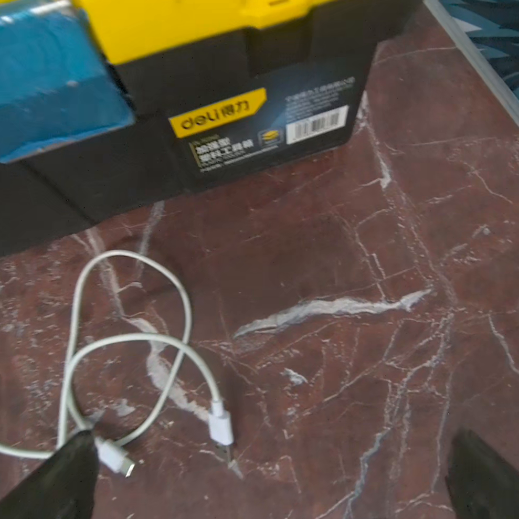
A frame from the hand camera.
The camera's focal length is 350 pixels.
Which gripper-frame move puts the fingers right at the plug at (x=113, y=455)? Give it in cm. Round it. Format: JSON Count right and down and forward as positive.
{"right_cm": -9, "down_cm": 10, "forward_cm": 6}

